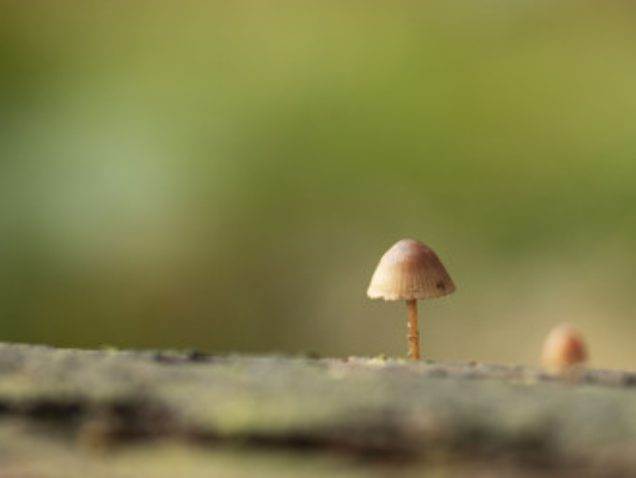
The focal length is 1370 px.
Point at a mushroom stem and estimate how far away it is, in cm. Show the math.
Position in the image: (412, 331)
Edge pixels: (410, 300), (414, 358)
Size in the image = √((414 - 410)² + (358 - 300)²) = 58 px
Actual size ≈ 1.0 cm
Distance = focal length · actual size / size in the image = 1370 · 1.0 / 58 = 23.6 cm
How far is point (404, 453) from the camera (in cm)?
18.1
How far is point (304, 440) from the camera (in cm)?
18.5
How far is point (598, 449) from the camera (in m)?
0.178
